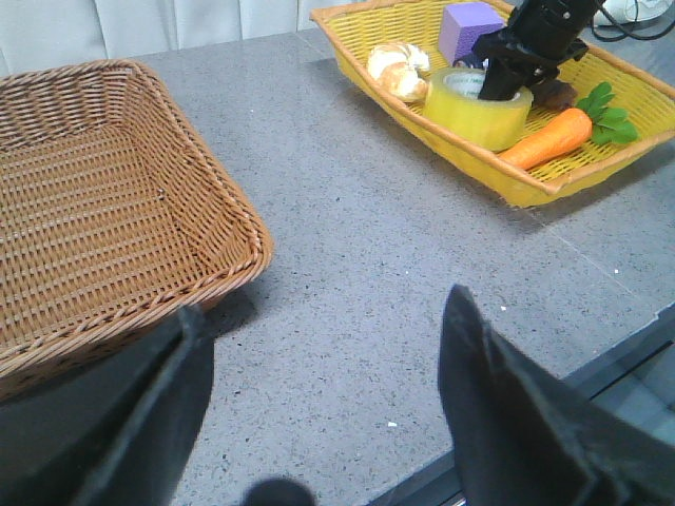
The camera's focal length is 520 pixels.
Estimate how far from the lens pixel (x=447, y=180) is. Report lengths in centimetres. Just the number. 52.8
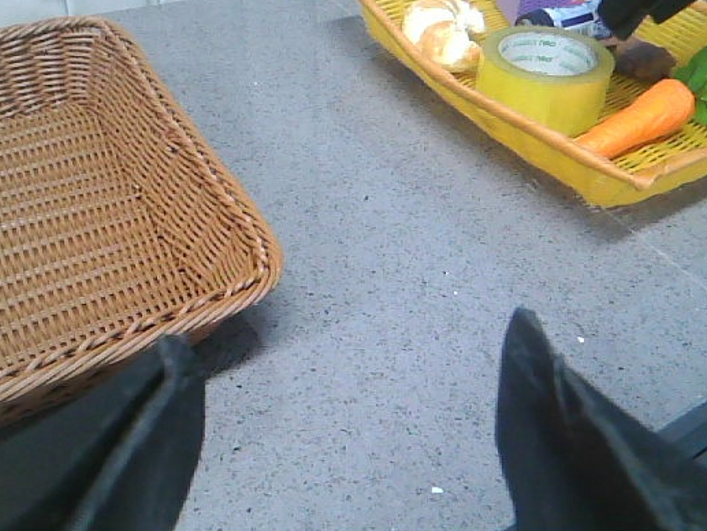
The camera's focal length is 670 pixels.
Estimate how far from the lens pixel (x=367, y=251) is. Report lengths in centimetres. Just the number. 45.6
